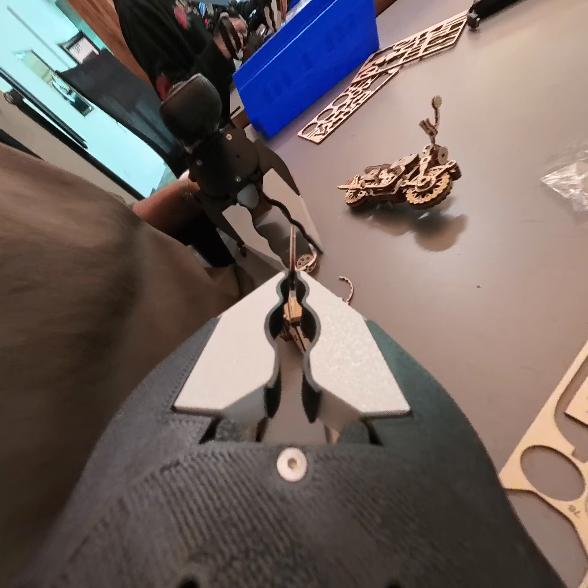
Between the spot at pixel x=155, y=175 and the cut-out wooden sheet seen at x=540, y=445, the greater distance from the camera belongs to the spot at pixel x=155, y=175.
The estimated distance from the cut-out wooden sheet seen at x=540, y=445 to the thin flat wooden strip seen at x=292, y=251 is 169 millimeters.
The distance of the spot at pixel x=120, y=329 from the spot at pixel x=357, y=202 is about 265 millimeters.
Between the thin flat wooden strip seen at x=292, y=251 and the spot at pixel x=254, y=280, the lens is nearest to the thin flat wooden strip seen at x=292, y=251.
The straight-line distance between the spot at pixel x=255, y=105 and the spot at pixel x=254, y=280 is 396 millimeters.
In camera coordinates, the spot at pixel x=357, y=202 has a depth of 274 millimeters.
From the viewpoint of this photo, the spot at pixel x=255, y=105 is 490 millimeters away.
